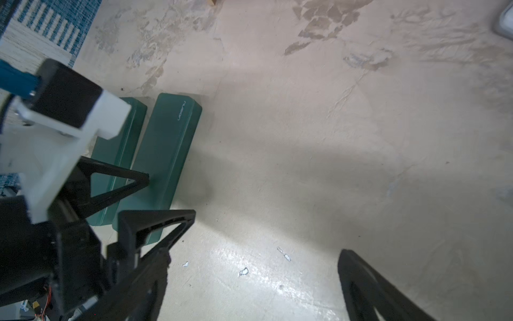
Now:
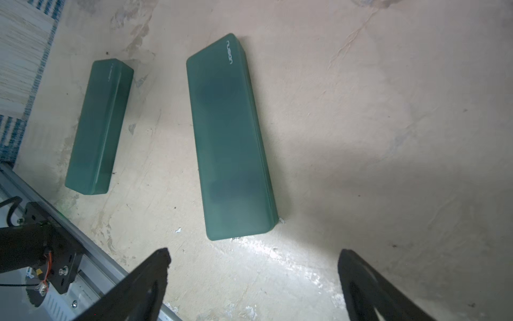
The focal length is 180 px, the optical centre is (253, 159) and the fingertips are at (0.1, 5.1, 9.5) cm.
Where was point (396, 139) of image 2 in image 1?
[389, 185]
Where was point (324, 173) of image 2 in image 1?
[326, 213]
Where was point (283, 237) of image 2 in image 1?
[288, 274]
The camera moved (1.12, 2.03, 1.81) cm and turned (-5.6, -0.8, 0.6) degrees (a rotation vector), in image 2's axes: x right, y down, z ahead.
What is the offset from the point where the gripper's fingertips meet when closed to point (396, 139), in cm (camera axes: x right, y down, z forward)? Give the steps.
Same point in image 1: (389, 185)
Lens distortion: small, but non-square pixels can throw off triangulation
Depth by eye ≈ 15.1 cm
Right of the camera = (x − centre x) × depth ÷ focal length = (396 − 253) × 15.1 ÷ 180 = 12.0 cm
Down from the camera = (y − centre y) × depth ÷ focal length = (139 − 159) × 15.1 ÷ 180 = -1.7 cm
Offset = (right, down, depth) − fingertips = (12.0, -1.7, 15.1) − (0.1, 5.1, 9.5) = (11.9, -6.8, 5.6) cm
Would the fingertips close on that exact spot? no
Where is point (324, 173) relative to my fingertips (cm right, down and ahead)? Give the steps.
Same point in image 1: (326, 213)
Lens distortion: small, but non-square pixels can throw off triangulation
Depth by eye ≈ 16.8 cm
Right of the camera = (x − centre x) × depth ÷ focal length = (324 − 253) × 16.8 ÷ 180 = 6.6 cm
Down from the camera = (y − centre y) × depth ÷ focal length = (173 − 159) × 16.8 ÷ 180 = 1.3 cm
Offset = (right, down, depth) − fingertips = (6.6, 1.3, 16.8) − (0.1, 5.1, 9.5) = (6.5, -3.8, 7.3) cm
Would the fingertips close on that exact spot? no
